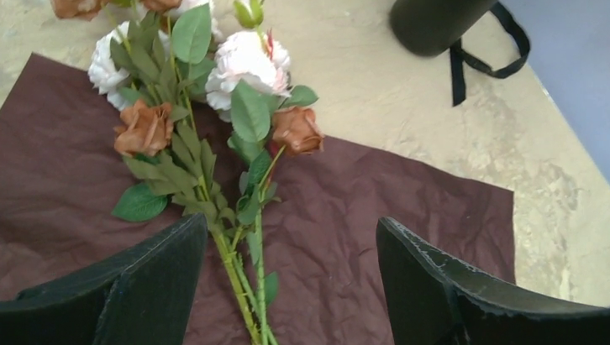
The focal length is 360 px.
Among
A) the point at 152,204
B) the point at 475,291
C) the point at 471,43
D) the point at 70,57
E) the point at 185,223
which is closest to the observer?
the point at 475,291

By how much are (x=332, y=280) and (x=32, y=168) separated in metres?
0.276

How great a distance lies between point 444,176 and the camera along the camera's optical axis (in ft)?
1.455

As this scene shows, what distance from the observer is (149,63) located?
28.8 centimetres

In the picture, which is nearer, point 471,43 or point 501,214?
point 501,214

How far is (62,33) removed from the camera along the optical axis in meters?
0.332

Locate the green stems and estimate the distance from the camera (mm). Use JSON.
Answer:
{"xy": [243, 282], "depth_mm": 311}

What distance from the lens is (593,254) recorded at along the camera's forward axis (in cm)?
51.1

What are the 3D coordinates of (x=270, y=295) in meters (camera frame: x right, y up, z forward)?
(-0.031, -0.110, 0.328)

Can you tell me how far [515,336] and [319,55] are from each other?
16.44 inches

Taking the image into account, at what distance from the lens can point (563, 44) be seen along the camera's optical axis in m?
0.579

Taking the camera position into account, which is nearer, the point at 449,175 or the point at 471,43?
the point at 449,175

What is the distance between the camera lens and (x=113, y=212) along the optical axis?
0.974ft

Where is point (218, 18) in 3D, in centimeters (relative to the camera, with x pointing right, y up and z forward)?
(-9.7, 17.1, 39.9)

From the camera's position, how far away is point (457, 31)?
0.456 m

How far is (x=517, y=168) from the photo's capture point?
19.92 inches

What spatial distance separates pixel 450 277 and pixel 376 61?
1.385 feet

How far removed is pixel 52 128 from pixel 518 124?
58.3cm
